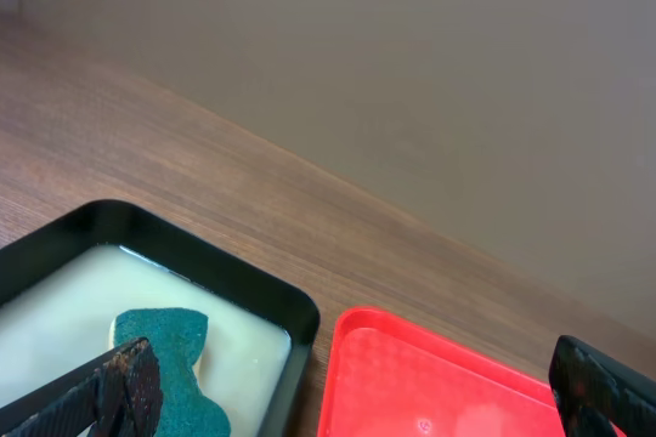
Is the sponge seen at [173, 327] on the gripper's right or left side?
Left
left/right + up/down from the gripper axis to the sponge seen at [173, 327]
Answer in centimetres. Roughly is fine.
Left 11 cm, down 9 cm
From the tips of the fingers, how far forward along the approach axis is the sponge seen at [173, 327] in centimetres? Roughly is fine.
Approx. 11 cm
